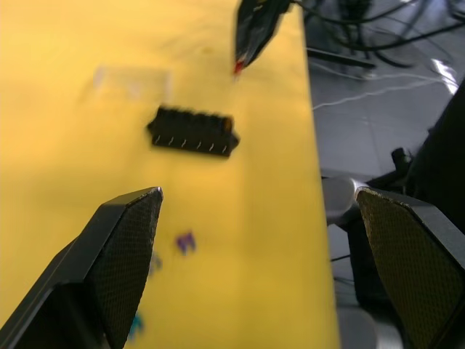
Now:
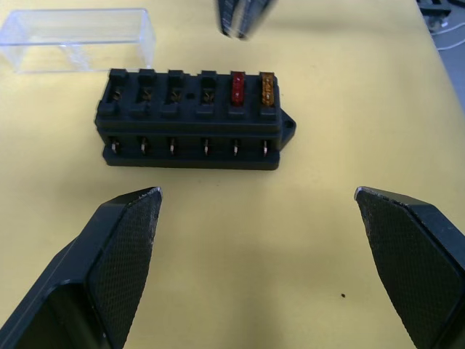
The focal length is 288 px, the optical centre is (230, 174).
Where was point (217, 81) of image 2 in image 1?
[206, 117]
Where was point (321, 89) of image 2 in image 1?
[255, 124]
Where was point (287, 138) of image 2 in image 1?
[235, 146]
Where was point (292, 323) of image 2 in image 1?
[229, 215]
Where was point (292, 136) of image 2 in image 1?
[237, 145]
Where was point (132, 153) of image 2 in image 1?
[164, 144]
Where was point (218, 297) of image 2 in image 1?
[200, 205]
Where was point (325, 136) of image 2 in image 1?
[253, 147]
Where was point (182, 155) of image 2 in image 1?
[187, 147]
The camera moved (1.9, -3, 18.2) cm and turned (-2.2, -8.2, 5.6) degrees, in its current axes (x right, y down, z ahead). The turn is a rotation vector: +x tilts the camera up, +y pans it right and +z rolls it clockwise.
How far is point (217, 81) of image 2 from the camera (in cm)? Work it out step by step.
Match in image 1: (206, 117)
Lens distortion: small
Corrected for the turn = (206, 117) rotated by (2.2, 8.2, -5.6) degrees = (241, 106)
Parallax in y = 106 - 81 = 25 px
Pixels from centre = 106 - 174 = -68 px
Depth = (focal length · move down - pixels from centre · move ahead) / parallax = (288 · (-3) - (-68) · 18.2) / 25 = (-864 - (-1237.6)) / 25 = 373.6 / 25 = 14.9 cm
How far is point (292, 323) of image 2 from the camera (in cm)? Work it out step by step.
Match in image 1: (229, 215)
Lens distortion: small
Corrected for the turn = (229, 215) rotated by (2.2, 8.2, -5.6) degrees = (274, 202)
Parallax in y = 202 - 323 = -121 px
Pixels from centre = 202 - 174 = 28 px
Depth = (focal length · move down - pixels from centre · move ahead) / parallax = (288 · (-3) - 28 · 18.2) / (-121) = (-864 - 509.6) / (-121) = -1373.6 / (-121) = 11.4 cm
